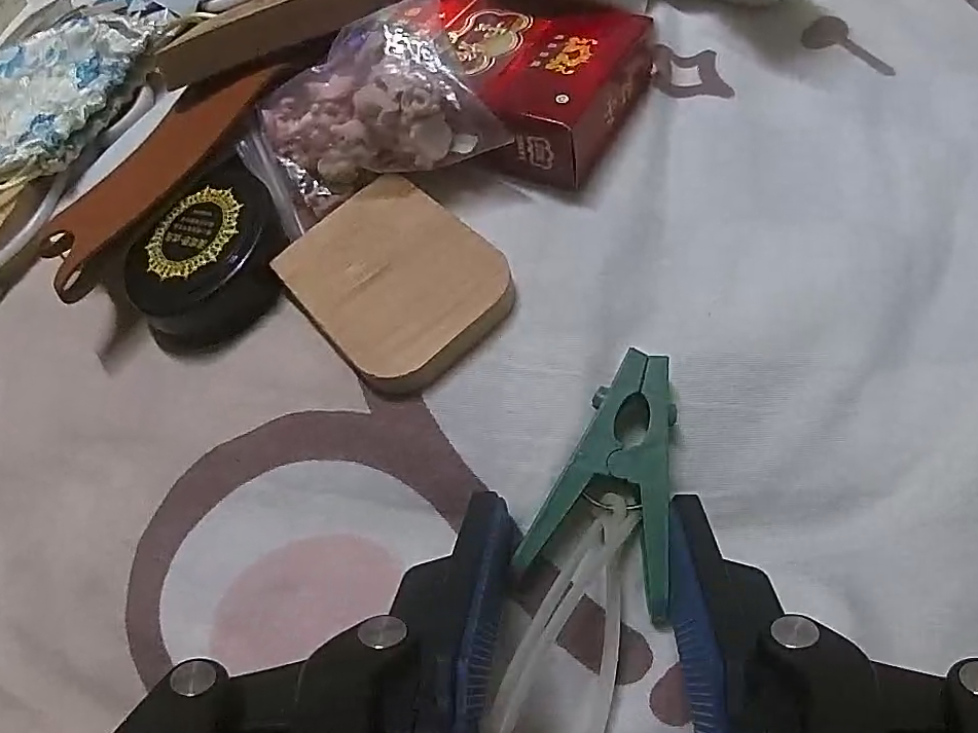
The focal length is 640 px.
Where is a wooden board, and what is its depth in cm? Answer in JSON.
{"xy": [401, 287], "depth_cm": 14.0}
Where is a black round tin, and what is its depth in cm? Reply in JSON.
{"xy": [201, 278], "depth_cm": 13.6}
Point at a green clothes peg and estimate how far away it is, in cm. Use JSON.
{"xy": [623, 444], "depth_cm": 12.7}
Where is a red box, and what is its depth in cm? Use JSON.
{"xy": [560, 78], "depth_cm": 14.9}
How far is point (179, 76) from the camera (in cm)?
15.6
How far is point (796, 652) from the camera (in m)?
0.07
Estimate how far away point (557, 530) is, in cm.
12.1
